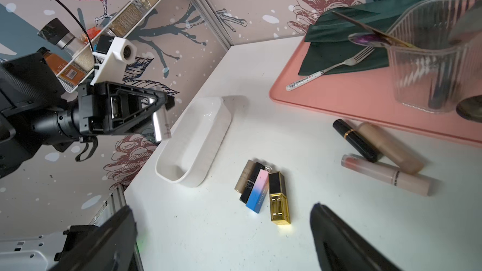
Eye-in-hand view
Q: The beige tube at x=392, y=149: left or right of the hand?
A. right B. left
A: A
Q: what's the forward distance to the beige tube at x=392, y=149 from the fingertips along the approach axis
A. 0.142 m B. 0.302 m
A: A
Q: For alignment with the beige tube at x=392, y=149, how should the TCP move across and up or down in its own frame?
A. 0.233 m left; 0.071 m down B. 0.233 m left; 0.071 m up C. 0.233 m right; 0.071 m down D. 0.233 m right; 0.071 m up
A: C
